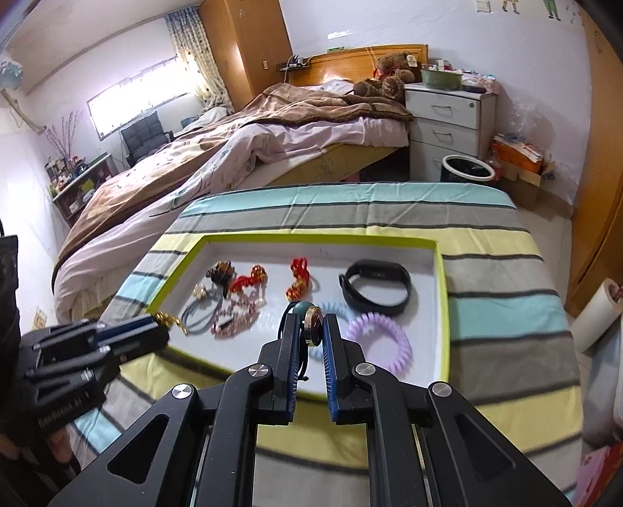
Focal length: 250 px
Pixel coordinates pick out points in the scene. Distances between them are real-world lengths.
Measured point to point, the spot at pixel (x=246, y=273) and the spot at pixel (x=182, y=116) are 286.8 cm apart.
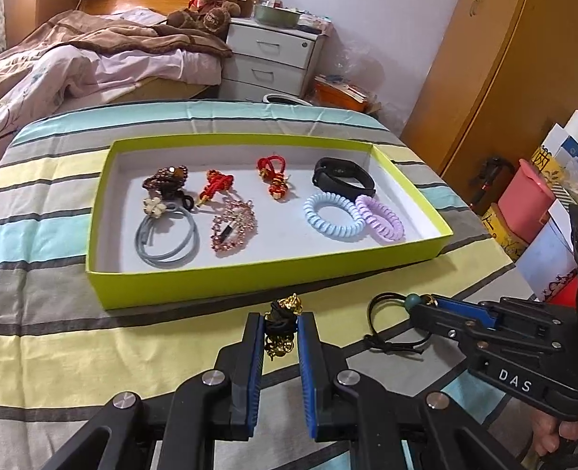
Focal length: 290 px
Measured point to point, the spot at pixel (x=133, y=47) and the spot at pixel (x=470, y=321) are 110.8 cm apart.
